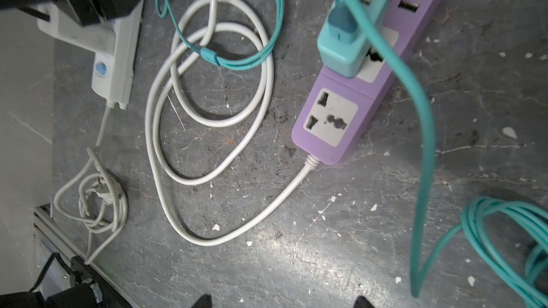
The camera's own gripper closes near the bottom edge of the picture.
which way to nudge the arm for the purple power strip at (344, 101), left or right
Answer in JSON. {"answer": "right"}
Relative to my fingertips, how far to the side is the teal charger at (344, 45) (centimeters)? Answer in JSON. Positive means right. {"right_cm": 3.6}
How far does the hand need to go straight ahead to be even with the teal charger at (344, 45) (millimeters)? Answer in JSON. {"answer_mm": 76}
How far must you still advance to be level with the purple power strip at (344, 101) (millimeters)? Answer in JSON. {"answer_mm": 112}
